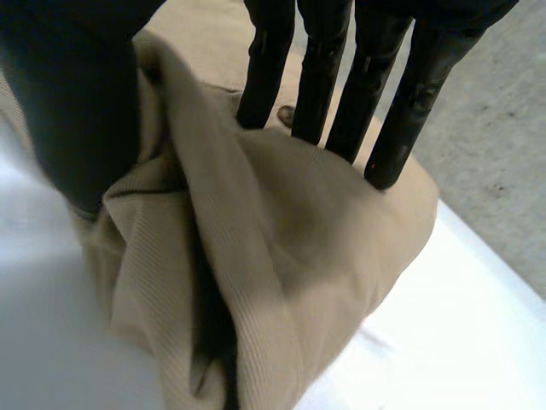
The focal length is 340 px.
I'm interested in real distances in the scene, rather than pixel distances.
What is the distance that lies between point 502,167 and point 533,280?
0.18 metres

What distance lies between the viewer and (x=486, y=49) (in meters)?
0.55

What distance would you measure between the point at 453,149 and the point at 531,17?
0.22 m

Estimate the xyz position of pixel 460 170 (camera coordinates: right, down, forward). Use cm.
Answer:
(32.8, -5.5, 57.6)

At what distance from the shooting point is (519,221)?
0.53 metres

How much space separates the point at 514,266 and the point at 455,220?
4.44 inches

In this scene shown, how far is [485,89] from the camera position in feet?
1.80

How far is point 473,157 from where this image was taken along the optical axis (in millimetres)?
563

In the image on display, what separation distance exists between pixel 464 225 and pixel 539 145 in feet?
0.53

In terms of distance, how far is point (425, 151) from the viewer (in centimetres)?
60.9

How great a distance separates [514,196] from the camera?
1.744 ft

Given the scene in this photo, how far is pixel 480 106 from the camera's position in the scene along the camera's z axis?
554 millimetres

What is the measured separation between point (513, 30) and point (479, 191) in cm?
25.7

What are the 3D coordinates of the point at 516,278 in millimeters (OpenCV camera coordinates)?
(381, 119, 515)

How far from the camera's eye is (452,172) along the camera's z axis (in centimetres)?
58.3

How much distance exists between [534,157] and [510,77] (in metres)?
0.13

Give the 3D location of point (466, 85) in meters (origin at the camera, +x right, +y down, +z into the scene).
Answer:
(0.333, -0.197, 0.565)

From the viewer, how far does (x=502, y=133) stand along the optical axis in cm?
53.7
